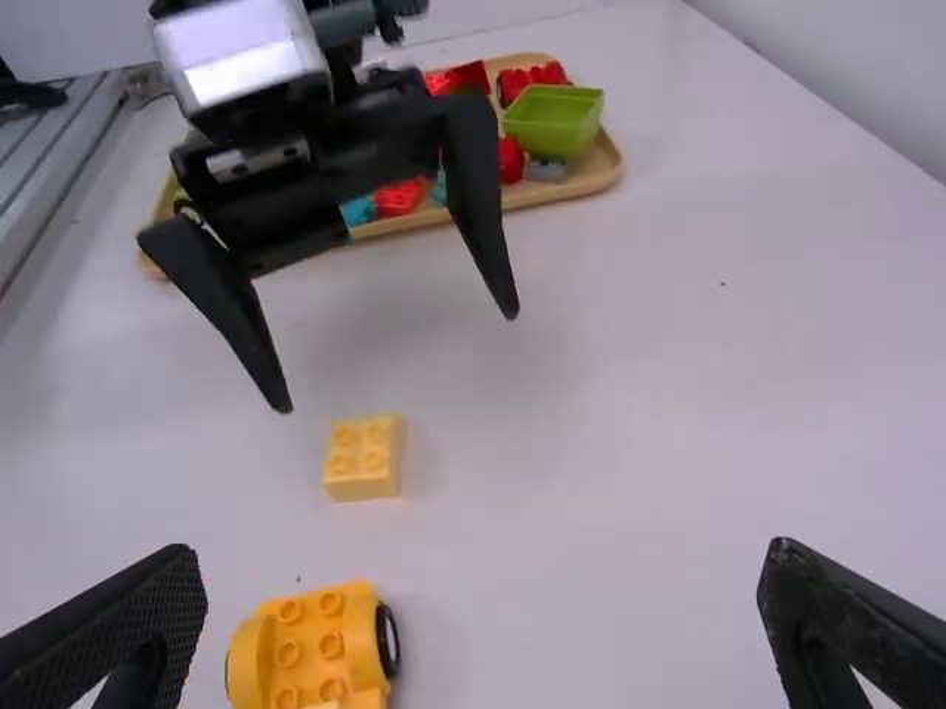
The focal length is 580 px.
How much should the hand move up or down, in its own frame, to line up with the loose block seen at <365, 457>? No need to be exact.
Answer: Down: 9cm.
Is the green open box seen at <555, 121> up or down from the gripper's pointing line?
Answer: Up.
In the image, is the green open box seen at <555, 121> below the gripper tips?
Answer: No.
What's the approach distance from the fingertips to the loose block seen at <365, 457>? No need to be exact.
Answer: 16cm.
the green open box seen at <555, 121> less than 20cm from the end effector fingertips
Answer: No.
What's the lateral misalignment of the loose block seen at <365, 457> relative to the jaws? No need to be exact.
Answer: Left: 5cm.
